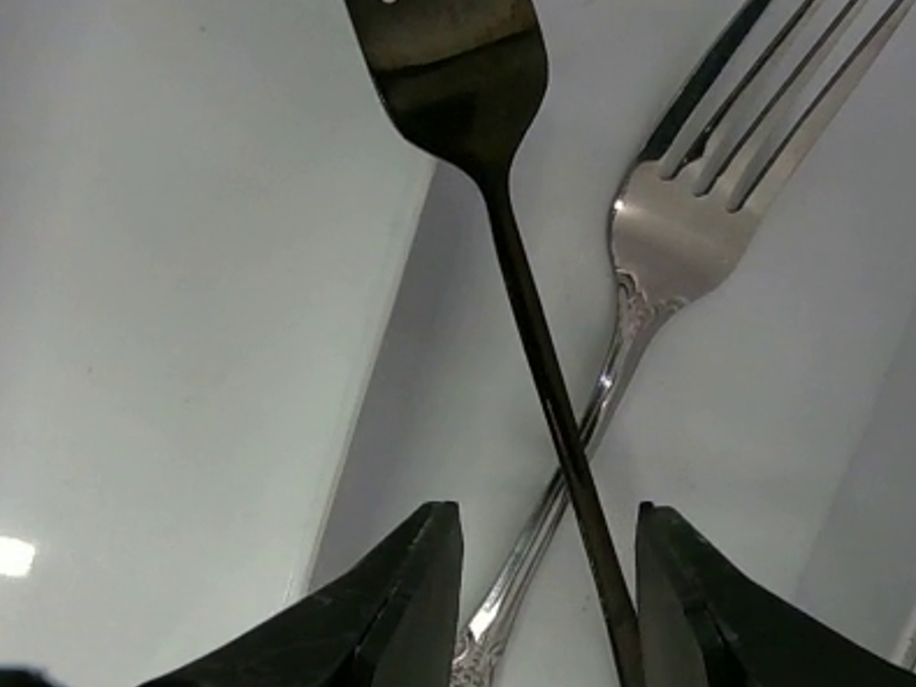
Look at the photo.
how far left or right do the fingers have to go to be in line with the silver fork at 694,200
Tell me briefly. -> 2.7 centimeters right, more or less.
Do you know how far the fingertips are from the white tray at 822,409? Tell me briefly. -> Around 6.8 centimeters to the white tray at 822,409.
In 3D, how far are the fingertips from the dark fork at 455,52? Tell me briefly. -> Looks like 7.3 centimeters.
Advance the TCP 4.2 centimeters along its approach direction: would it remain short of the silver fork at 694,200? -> yes
